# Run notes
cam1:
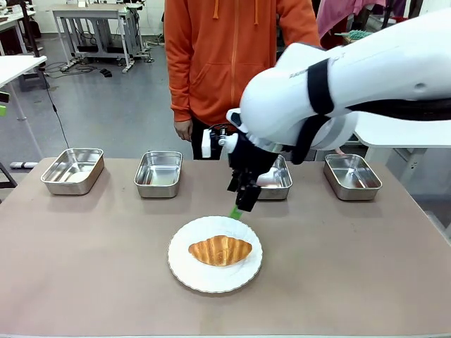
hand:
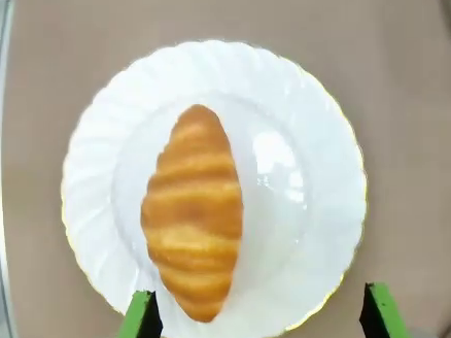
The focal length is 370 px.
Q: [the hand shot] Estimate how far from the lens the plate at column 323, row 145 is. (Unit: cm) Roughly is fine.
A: Approx. 25 cm.
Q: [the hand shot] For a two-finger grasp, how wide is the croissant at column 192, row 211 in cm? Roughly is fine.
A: Approx. 7 cm.
